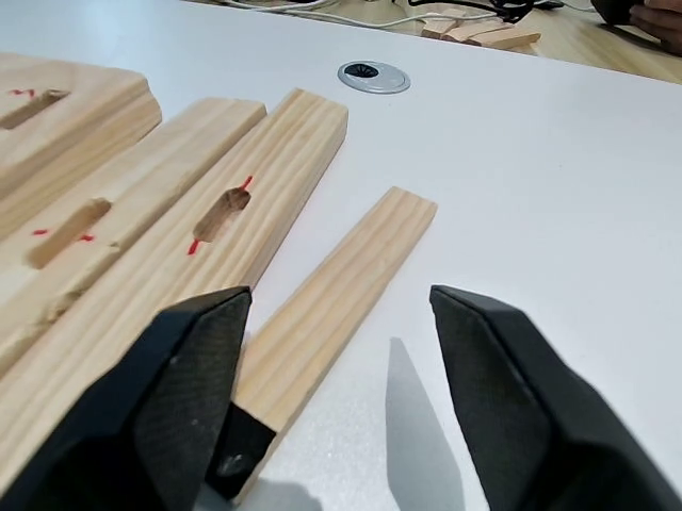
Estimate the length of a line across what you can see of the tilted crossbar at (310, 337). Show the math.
Real size ~ 2.8 cm
Opposite edges: (275, 314), (338, 356)
Size in the image = sqrt((338 - 275)**2 + (356 - 314)**2) = 76 px
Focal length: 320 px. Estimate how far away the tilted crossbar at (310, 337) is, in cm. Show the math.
Depth = focal length * real size / size in the image = 320 * 2.8 / 76 = 11.8 cm
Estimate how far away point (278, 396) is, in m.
0.099
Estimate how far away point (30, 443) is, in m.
0.071
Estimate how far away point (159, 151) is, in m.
0.143
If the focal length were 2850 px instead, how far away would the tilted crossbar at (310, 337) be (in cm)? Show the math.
Depth = focal length * real size / size in the image = 2850 * 2.8 / 76 = 105.0 cm
